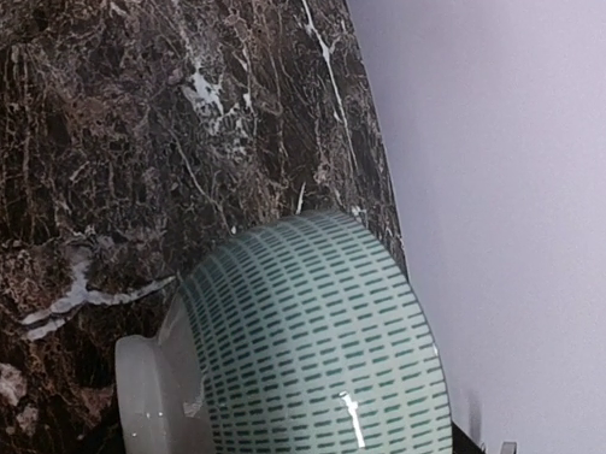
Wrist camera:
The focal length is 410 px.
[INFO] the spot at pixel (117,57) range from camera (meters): 0.155
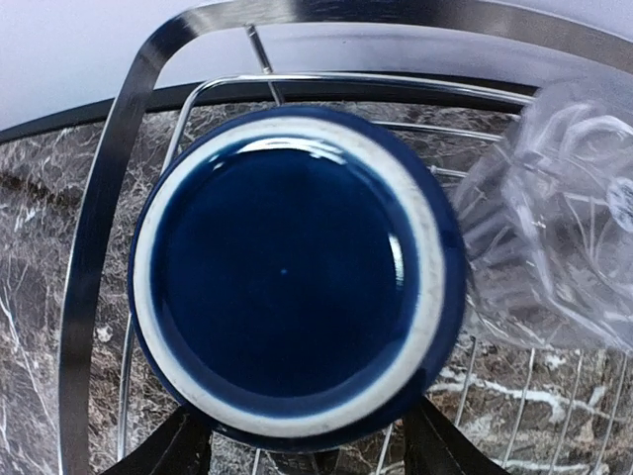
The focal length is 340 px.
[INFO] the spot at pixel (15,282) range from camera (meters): 0.246
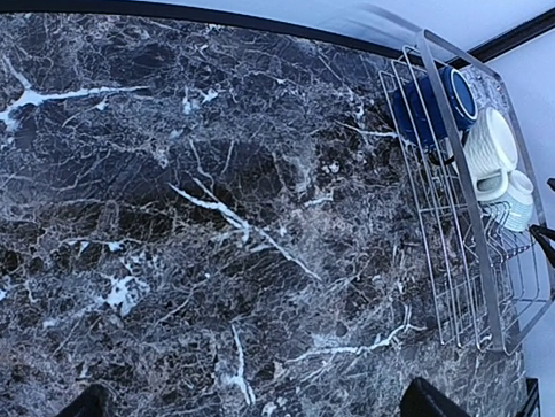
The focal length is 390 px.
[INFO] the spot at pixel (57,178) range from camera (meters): 0.250
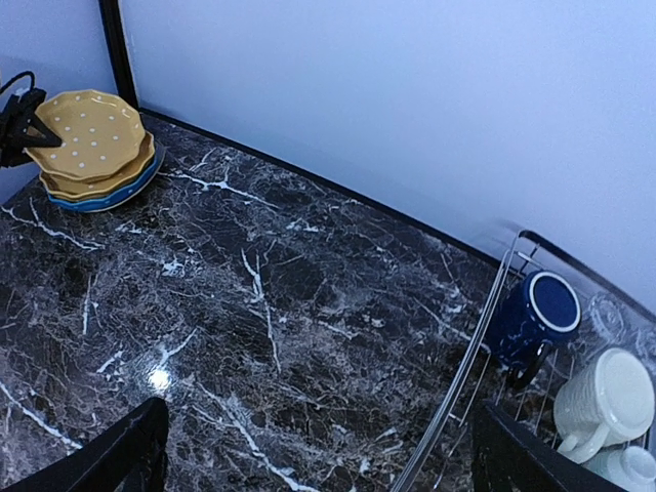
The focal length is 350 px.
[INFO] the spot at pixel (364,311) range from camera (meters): 0.408
